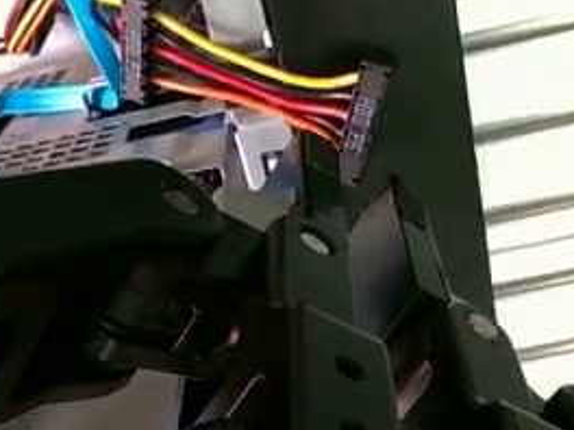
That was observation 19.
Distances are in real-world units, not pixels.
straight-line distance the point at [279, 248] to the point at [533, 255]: 300 millimeters.
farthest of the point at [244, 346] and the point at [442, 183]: The point at [442, 183].
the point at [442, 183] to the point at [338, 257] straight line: 68 millimeters.
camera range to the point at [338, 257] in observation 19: 125 millimeters.
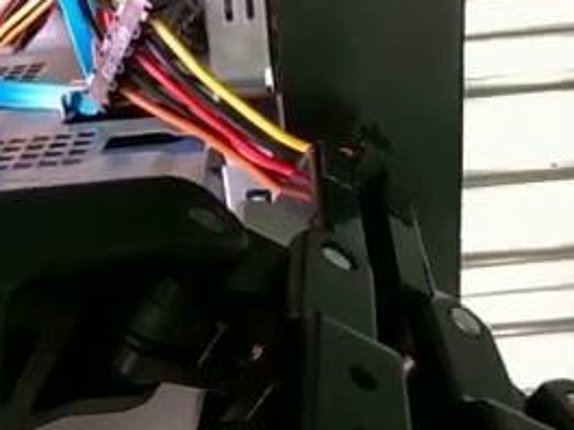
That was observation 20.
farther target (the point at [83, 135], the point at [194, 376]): The point at [83, 135].
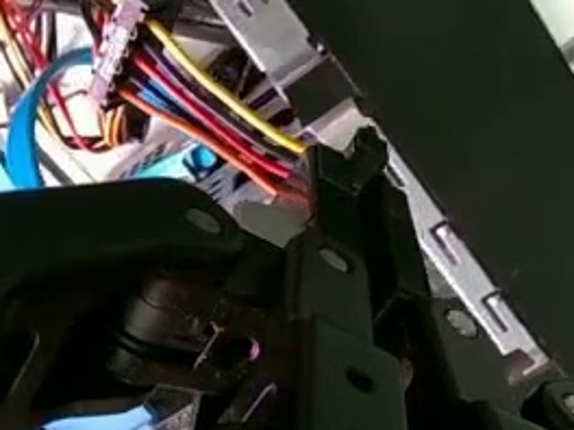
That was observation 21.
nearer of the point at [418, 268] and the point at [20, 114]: The point at [418, 268].
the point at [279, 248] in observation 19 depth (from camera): 121 millimeters.
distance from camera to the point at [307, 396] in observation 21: 85 millimeters.
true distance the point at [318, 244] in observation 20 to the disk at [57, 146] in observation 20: 131 millimeters.
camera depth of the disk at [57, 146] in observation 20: 235 millimeters.
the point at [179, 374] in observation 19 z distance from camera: 112 millimeters.
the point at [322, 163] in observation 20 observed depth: 150 millimeters.
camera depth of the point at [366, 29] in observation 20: 163 millimeters.
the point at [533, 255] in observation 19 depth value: 397 millimeters.
